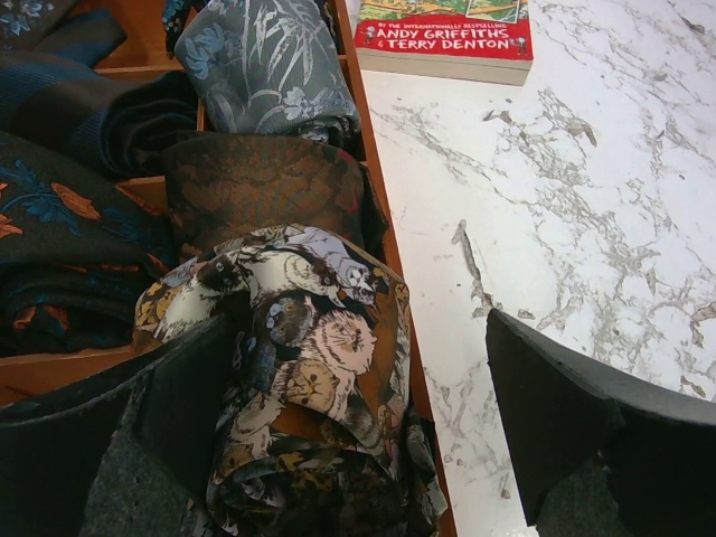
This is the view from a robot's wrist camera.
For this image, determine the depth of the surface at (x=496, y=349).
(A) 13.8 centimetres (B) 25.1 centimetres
A
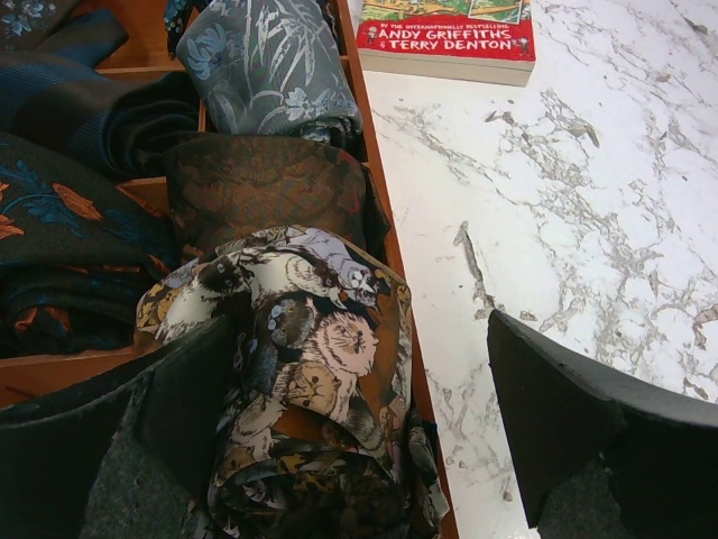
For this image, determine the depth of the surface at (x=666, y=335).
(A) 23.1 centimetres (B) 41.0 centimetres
A
